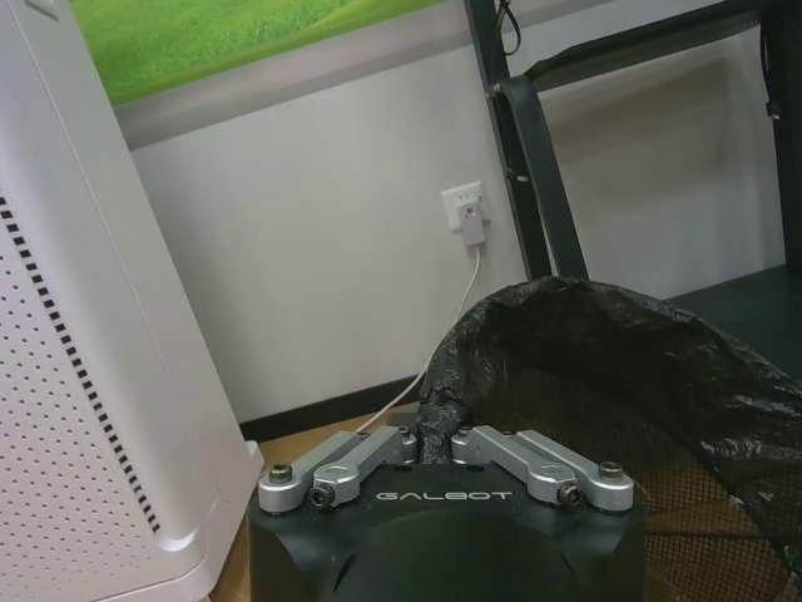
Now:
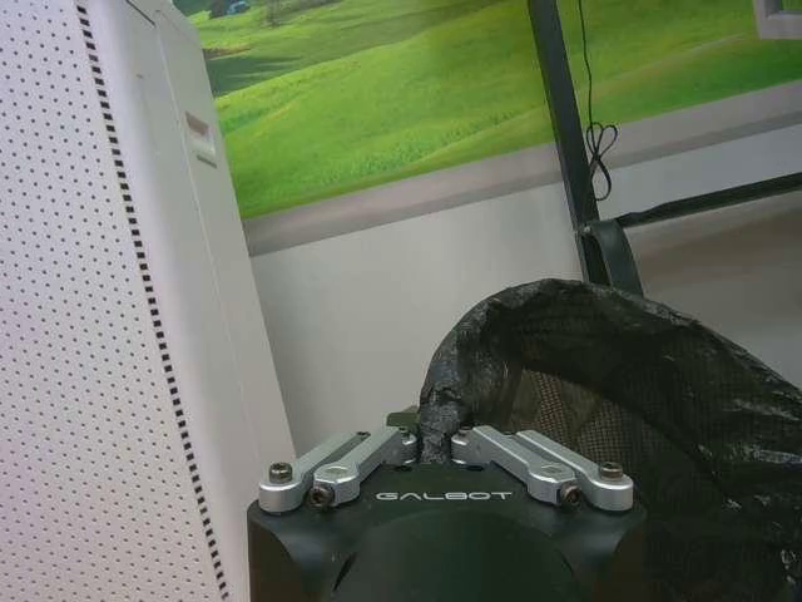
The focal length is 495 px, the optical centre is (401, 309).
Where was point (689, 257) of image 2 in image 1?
[603, 122]
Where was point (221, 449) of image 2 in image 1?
[108, 342]
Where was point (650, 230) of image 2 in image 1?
[564, 94]
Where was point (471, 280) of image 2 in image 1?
[384, 159]
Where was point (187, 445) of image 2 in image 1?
[65, 340]
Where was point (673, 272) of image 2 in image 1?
[588, 139]
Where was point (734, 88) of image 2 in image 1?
out of view
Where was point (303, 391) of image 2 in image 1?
[217, 294]
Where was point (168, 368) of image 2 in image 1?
[24, 254]
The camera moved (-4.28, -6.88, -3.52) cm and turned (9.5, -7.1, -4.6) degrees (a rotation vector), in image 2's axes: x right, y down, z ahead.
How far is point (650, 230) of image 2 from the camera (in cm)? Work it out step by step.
Same point in image 1: (564, 94)
Lens distortion: small
Without the rotation = (564, 94) rotated by (-9.5, 7.1, 4.6) degrees = (638, 193)
Shift in y = 193 - 230 = -37 px
Pixels from centre = 193 - 309 = -116 px
Depth = (focal length × move down - pixels from centre × move ahead) / shift = (495 × (-6.88) - (-116) × (-3.52)) / (-37) = (-3405.6 - 408.32) / (-37) = -3813.92 / (-37) = 103.1 cm
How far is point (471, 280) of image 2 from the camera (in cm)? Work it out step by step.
Same point in image 1: (384, 159)
Lens distortion: small
Without the rotation = (384, 159) rotated by (-9.5, 7.1, 4.6) degrees = (454, 246)
Shift in y = 246 - 280 = -34 px
Pixels from centre = 246 - 309 = -63 px
Depth = (focal length × move down - pixels from centre × move ahead) / shift = (495 × (-6.88) - (-63) × (-3.52)) / (-34) = (-3405.6 - 221.76) / (-34) = -3627.36 / (-34) = 106.7 cm
